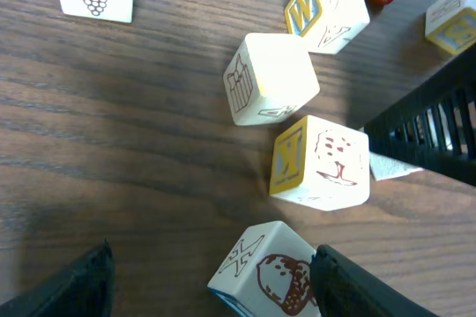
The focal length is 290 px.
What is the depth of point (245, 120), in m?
0.138
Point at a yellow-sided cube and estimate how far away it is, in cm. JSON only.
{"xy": [319, 180], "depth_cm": 11.3}
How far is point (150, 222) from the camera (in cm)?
11.7
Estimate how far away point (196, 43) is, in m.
0.152
